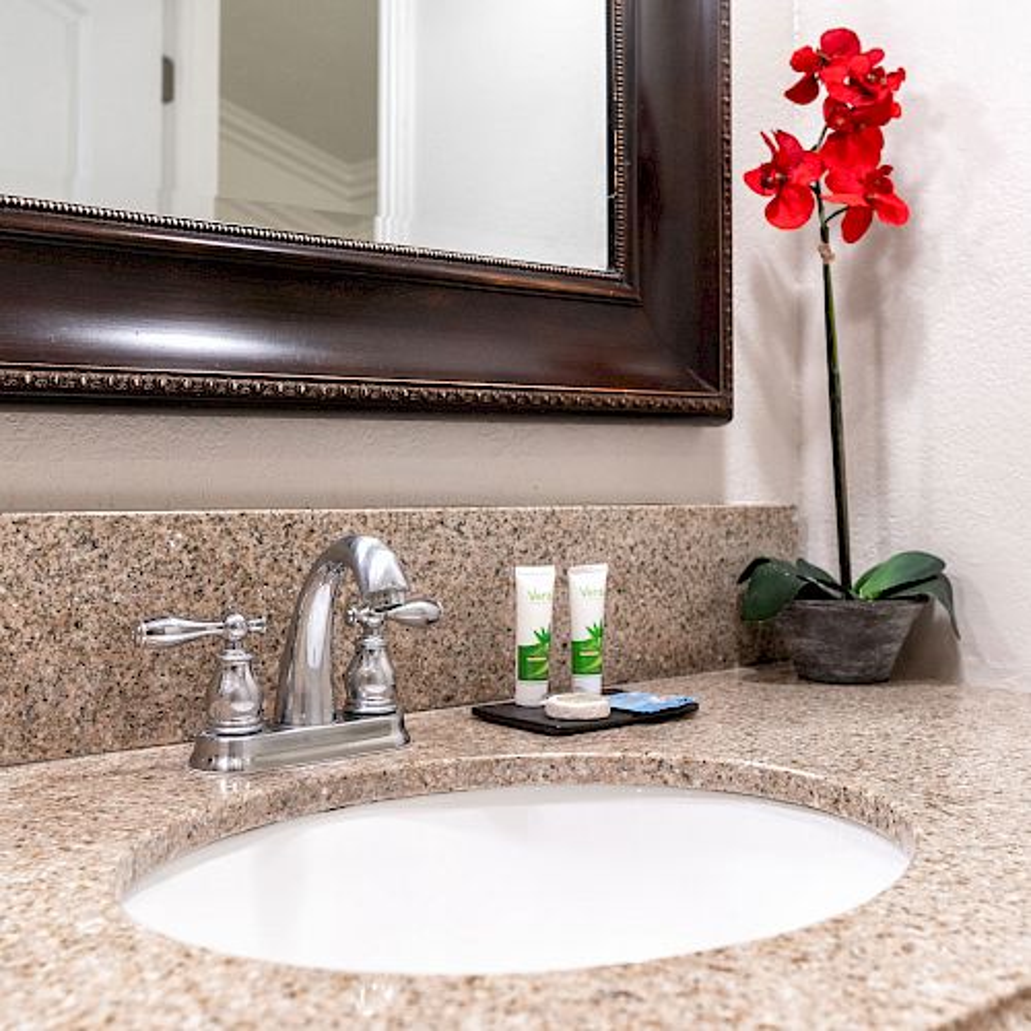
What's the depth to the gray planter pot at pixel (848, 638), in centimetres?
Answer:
~145.9cm
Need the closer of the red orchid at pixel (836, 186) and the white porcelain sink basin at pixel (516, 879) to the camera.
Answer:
the white porcelain sink basin
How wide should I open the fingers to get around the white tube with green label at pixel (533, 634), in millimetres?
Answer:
~25mm
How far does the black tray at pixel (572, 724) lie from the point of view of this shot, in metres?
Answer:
~1.274m
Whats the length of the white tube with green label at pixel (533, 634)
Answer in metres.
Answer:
~0.106m
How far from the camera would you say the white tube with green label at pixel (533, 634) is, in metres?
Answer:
~1.339m
